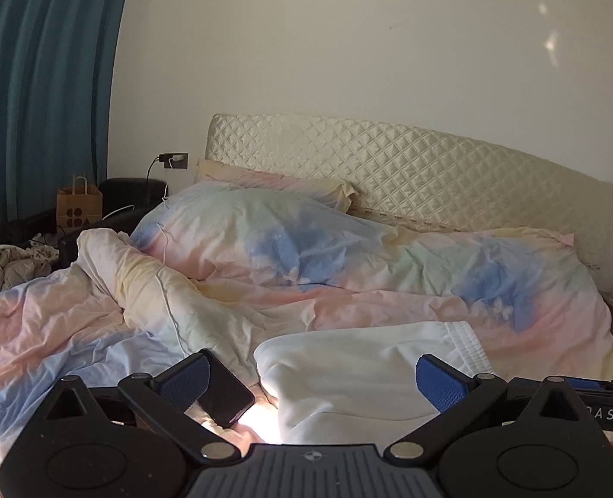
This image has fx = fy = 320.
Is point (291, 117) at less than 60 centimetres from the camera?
No.
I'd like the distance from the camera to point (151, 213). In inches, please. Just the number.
42
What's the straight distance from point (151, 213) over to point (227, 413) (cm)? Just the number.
83
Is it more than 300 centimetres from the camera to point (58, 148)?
No.
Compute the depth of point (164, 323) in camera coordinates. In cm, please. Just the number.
58
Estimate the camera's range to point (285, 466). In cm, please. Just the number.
5
